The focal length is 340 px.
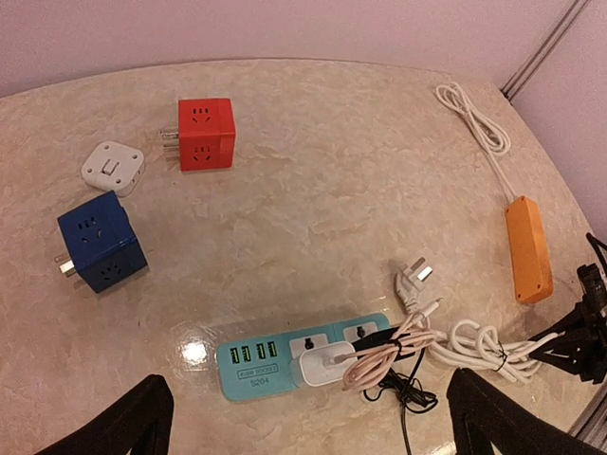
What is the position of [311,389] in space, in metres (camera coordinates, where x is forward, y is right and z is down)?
(0.279, 0.006, 0.145)

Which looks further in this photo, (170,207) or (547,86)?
(547,86)

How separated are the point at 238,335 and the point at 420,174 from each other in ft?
1.07

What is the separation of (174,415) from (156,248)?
0.517 feet

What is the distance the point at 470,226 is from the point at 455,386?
0.39 metres

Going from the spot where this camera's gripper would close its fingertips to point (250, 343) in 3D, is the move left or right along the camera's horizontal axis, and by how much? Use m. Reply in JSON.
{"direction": "left", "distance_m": 0.047}

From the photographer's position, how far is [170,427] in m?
0.09

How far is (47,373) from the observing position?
0.22 m

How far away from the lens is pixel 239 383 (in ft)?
0.84

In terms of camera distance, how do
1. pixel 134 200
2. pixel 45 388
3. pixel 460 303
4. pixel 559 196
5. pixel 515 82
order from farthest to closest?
pixel 515 82
pixel 559 196
pixel 460 303
pixel 134 200
pixel 45 388

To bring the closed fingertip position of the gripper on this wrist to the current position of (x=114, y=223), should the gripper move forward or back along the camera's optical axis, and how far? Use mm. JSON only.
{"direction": "forward", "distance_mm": 151}

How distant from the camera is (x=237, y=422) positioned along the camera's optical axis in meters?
0.25

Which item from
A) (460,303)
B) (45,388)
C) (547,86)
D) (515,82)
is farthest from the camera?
(515,82)

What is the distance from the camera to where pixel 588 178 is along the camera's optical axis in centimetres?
59.9

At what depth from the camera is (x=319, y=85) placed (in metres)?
0.49

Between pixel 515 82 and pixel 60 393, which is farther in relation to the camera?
pixel 515 82

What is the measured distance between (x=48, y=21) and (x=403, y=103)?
0.57 metres

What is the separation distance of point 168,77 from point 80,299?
0.33m

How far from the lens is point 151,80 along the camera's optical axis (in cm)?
41.4

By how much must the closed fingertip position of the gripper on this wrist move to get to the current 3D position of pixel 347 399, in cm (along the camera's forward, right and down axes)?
(18.8, 3.9, 10.8)

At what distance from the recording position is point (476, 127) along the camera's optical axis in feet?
1.75

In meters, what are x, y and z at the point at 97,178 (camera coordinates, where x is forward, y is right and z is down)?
(0.306, -0.219, -0.052)

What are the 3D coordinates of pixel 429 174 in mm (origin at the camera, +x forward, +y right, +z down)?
(458, 180, -77)

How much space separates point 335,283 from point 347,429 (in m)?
0.15

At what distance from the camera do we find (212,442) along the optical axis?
23.5 cm

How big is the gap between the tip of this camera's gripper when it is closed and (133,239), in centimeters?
21.0

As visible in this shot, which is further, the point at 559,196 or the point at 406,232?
the point at 559,196
